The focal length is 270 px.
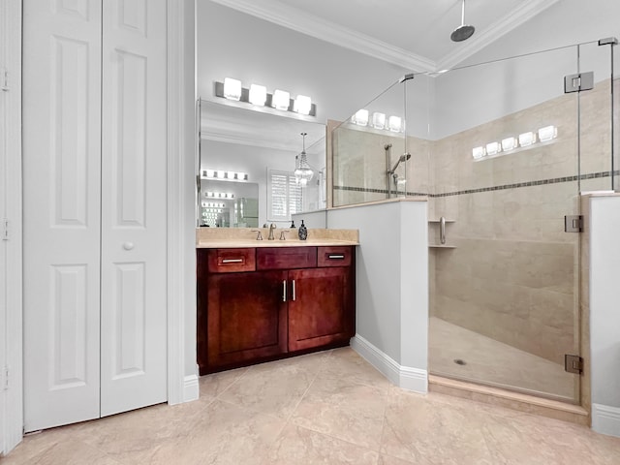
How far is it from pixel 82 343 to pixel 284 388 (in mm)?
1087

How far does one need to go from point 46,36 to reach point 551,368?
322 cm

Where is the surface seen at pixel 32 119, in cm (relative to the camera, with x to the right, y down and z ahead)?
(-127, -52, 123)

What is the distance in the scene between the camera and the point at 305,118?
2.58 metres

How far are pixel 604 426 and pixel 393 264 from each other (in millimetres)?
1213

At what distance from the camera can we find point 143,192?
1421 mm

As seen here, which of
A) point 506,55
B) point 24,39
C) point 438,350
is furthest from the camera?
point 506,55

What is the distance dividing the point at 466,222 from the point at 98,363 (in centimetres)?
263

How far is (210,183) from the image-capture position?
87.2 inches

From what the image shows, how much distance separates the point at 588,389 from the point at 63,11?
315cm

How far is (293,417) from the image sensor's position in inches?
54.5

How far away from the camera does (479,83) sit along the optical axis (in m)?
2.34

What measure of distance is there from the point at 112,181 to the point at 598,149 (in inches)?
112

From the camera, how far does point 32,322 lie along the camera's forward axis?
1230mm

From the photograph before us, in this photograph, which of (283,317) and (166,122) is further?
(283,317)

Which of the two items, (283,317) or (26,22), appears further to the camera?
(283,317)

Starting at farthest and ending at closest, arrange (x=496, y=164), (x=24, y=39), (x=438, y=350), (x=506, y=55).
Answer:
(x=506, y=55) → (x=496, y=164) → (x=438, y=350) → (x=24, y=39)

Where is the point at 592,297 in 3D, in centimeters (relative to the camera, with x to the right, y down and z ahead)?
(143, 33, 136)

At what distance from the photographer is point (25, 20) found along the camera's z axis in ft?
3.97

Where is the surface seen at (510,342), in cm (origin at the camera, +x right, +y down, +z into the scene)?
(156, 86, 209)

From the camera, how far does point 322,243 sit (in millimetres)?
2061

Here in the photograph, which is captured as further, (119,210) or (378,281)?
(378,281)

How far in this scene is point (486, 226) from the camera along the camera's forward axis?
2.16m
